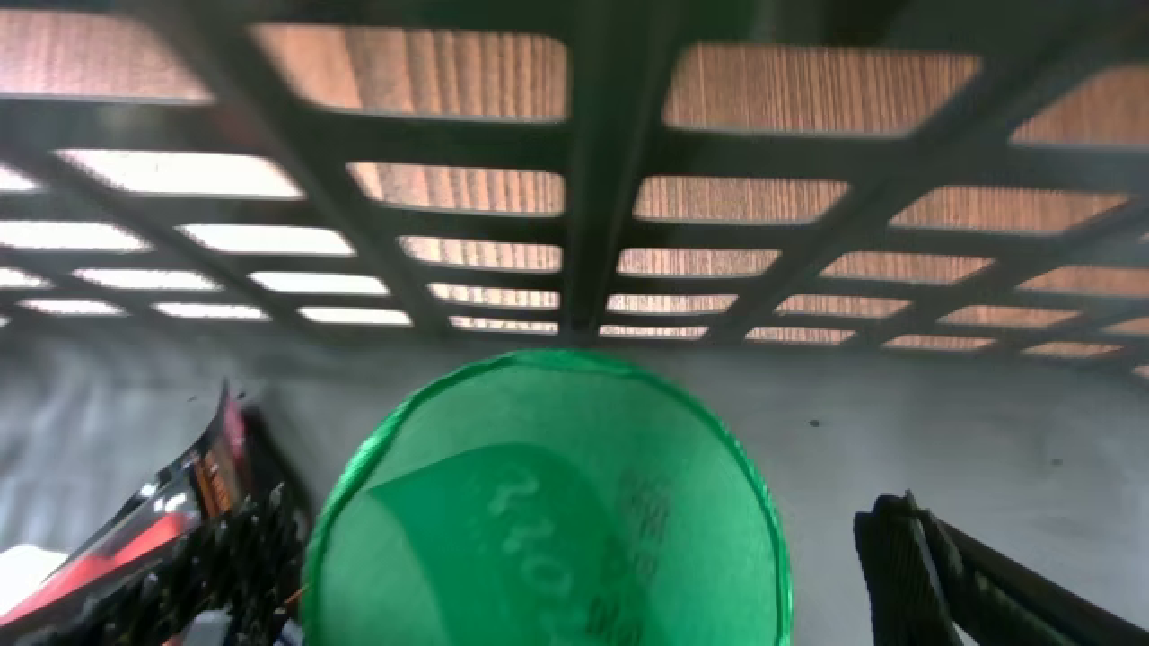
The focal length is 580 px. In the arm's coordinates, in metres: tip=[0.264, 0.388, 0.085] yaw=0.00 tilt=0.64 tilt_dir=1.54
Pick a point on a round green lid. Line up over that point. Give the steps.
Round green lid: at (548, 517)
Where the gripper would land: (570, 530)
Error right in the picture ≈ -0.003 m
Error up in the picture ≈ 0.004 m
Picture right, in the arm's axes = (cos(yaw), sin(yaw)) = (cos(0.00), sin(0.00)) = (1.000, 0.000)
Picture up, in the arm's axes = (-sin(yaw), cos(yaw)) = (0.000, 1.000)
Move = error right × picture right + error up × picture up = -0.003 × (1.000, 0.000) + 0.004 × (0.000, 1.000) = (-0.003, 0.004) m
New position = tip + move = (0.264, 0.388) + (-0.003, 0.004) = (0.261, 0.392) m
Distance to move = √((-0.003)² + 0.004²) = 0.005 m
Lined up before the move (within 0.02 m)? 0.005 < 0.02, so yes
